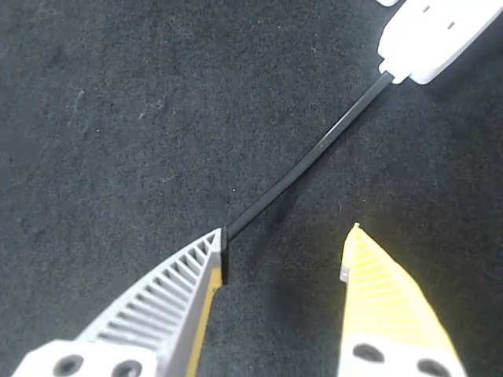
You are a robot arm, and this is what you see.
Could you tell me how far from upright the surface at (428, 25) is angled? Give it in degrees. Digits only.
70
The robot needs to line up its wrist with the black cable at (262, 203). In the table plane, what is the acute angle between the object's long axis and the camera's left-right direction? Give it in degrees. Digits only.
44
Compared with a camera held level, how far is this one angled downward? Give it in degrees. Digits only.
77
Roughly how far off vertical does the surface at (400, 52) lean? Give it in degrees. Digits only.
38
